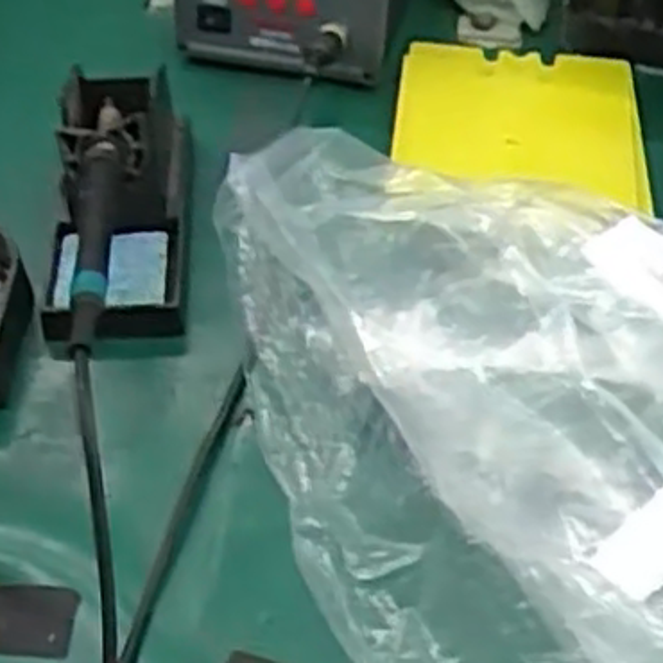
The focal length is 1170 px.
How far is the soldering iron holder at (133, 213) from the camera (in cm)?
60.7
